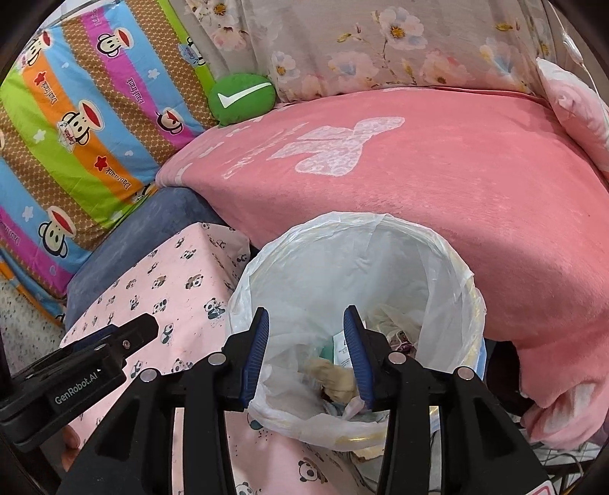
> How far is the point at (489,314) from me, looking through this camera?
Approx. 23 centimetres.
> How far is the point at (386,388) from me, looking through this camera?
Approx. 7 centimetres.
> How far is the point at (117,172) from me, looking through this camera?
Approx. 74 centimetres.
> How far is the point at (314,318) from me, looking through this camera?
Approx. 38 centimetres.
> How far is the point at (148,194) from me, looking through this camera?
Approx. 93 centimetres.
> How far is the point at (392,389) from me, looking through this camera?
Approx. 7 centimetres.
